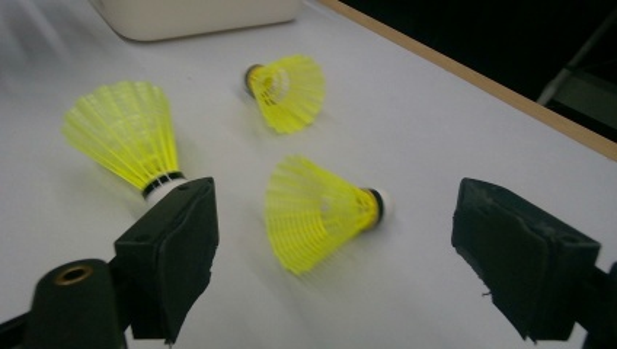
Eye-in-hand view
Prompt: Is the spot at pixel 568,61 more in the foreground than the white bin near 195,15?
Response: no

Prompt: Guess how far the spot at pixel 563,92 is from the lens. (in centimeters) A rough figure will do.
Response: 139 cm

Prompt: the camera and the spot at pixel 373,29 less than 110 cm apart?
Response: yes

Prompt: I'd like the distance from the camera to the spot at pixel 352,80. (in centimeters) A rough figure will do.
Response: 36 cm

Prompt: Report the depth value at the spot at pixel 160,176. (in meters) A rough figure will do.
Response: 0.18 m

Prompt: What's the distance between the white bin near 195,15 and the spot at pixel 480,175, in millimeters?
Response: 333 mm

